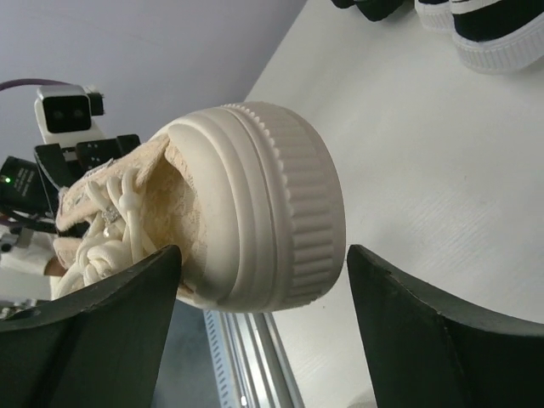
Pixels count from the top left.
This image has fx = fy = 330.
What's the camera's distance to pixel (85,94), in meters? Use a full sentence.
The camera sees pixel (85,94) at a depth of 0.333 m.

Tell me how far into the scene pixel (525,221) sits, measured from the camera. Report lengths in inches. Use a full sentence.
The z-distance from the camera to pixel (525,221) is 11.0 in.

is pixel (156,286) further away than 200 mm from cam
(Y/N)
N

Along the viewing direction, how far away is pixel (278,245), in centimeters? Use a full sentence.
Pixel (278,245) has a depth from the camera of 12.3 cm.

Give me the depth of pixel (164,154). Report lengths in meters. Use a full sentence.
The distance from the camera to pixel (164,154) is 0.142 m.

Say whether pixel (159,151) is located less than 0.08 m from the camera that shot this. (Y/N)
N

